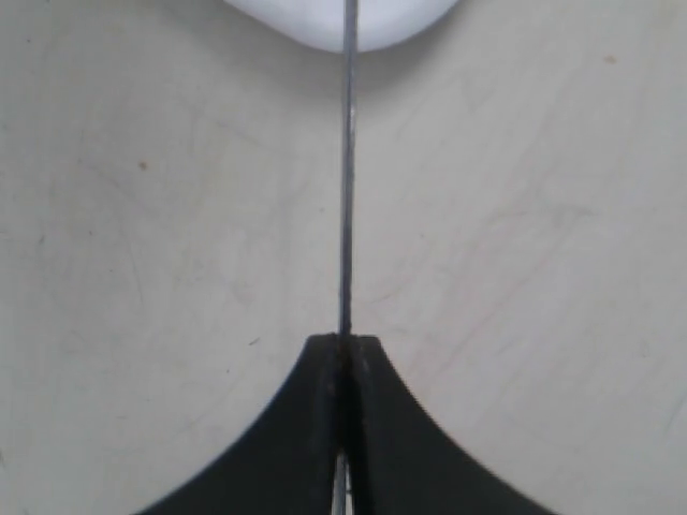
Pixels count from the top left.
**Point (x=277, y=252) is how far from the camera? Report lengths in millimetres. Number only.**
157

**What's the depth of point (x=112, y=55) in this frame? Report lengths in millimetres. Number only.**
153

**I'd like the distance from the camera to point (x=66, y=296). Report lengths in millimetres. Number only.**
189

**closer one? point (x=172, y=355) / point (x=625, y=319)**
point (x=625, y=319)

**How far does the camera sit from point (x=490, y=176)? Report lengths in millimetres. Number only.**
131

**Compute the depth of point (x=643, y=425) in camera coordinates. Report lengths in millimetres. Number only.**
138

